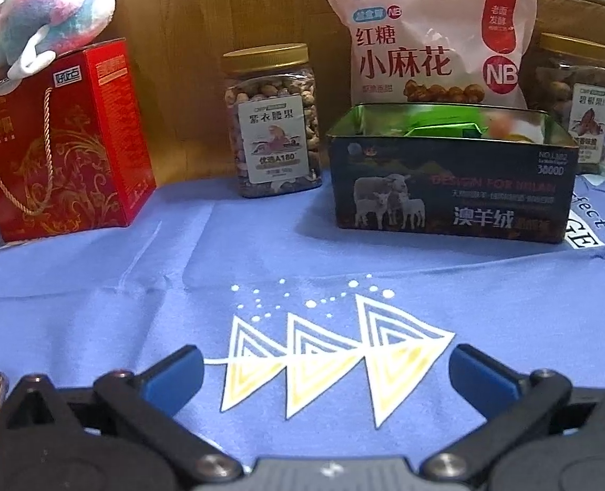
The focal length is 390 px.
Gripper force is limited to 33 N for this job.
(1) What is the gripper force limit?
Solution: 33 N
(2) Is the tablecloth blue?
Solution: Yes, it is blue
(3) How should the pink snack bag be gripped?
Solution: Gently, to avoid crushing the contents
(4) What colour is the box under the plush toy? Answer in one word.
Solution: Red
(5) Is the red gift box at (58, 143) nearer to the point the photo was taken from than the plush toy at (42, 12)? Yes or no?
Solution: No.
(6) depth from camera for the nut jar at (274, 122)
Solution: Roughly 374mm from the viewpoint.
